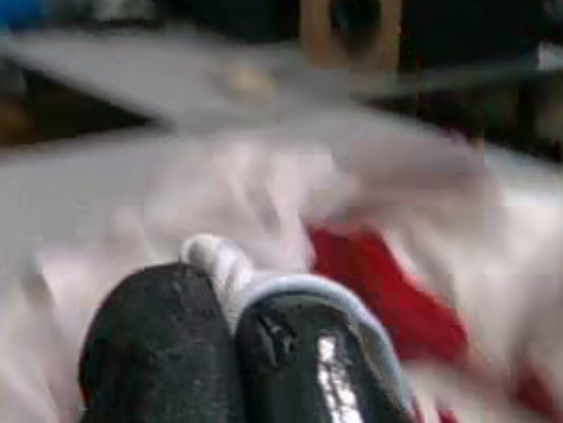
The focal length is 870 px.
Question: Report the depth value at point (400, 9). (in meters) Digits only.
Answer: 1.083

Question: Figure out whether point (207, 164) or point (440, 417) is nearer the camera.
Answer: point (440, 417)

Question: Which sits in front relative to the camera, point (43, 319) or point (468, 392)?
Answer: point (43, 319)

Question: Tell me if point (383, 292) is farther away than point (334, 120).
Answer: Nope.

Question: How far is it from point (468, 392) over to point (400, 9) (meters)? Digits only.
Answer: 0.719

